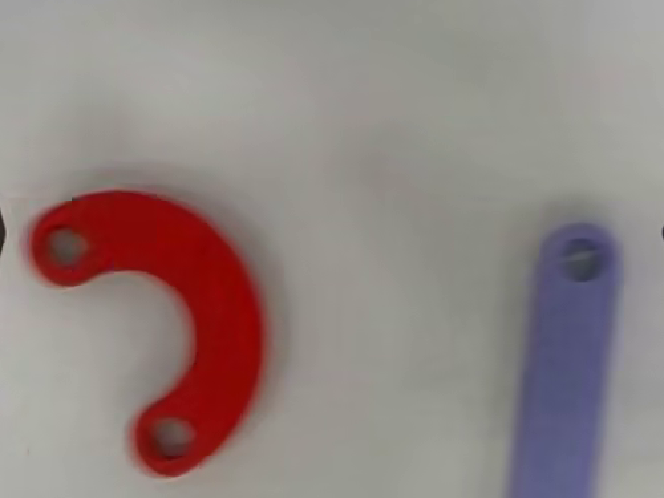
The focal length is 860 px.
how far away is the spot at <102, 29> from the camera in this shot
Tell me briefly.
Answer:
20.7 cm from the camera.
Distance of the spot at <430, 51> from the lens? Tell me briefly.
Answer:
Estimated at 21.1 cm.
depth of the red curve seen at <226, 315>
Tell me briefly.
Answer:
Close to 19.8 cm.
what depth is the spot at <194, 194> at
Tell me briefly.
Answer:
Maybe 20.6 cm.
